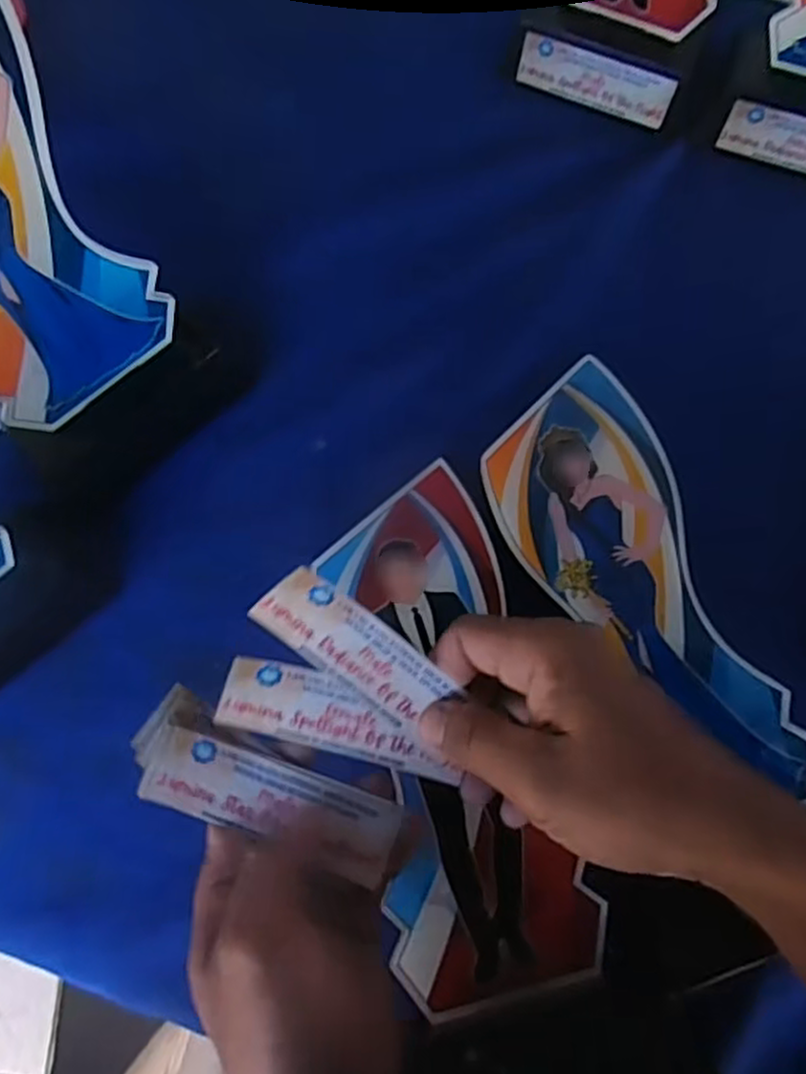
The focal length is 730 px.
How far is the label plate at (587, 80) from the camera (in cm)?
47.6
